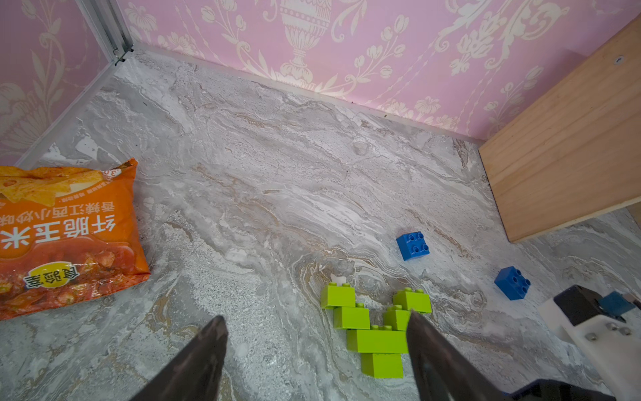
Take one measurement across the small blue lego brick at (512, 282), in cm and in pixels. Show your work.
Actual size ≈ 3.8 cm
Edges: (503, 292), (522, 274)
Size in pixels = √((522 - 503)² + (292 - 274)²) = 26 px
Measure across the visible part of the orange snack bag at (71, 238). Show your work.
Actual size ≈ 12.4 cm
Edges: (67, 167), (75, 302)
Size in pixels = √((75 - 67)² + (302 - 167)²) = 135 px
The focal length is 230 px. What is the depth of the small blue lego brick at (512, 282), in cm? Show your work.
Distance = focal length · actual size / size in pixels = 230 · 3.8 / 26 = 33.6 cm
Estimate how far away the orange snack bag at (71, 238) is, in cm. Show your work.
Distance = focal length · actual size / size in pixels = 230 · 12.4 / 135 = 21.1 cm
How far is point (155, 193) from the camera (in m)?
0.282
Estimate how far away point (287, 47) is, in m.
0.408
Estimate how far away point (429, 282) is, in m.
0.316
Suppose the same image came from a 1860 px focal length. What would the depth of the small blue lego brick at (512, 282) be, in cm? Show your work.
Distance = focal length · actual size / size in pixels = 1860 · 3.8 / 26 = 271.8 cm
